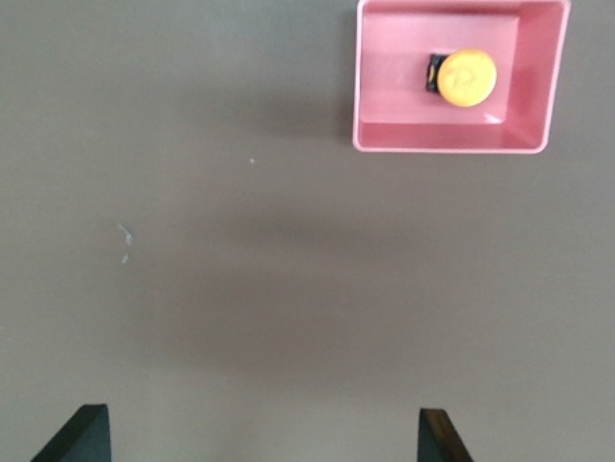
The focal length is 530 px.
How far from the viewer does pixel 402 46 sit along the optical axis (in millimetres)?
433

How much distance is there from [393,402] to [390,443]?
56mm

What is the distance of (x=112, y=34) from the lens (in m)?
0.43

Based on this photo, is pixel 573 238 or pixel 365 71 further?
pixel 573 238

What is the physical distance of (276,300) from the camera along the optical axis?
522mm

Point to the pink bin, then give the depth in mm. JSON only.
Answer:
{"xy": [451, 136], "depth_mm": 426}

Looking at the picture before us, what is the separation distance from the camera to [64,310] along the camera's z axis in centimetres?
53.0

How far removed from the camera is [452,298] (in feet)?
1.70

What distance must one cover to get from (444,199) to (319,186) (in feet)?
0.38

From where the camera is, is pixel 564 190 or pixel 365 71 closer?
pixel 365 71

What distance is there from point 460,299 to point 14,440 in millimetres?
523

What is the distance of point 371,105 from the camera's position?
0.45 m

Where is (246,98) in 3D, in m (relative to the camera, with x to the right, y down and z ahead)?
(-0.053, -0.114, 0.451)

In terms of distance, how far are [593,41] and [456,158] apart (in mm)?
143

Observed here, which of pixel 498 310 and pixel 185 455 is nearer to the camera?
pixel 498 310

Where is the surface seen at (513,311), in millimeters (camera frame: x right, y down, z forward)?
(205, 80, 522)

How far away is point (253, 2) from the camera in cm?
42.3

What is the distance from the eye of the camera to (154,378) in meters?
0.56
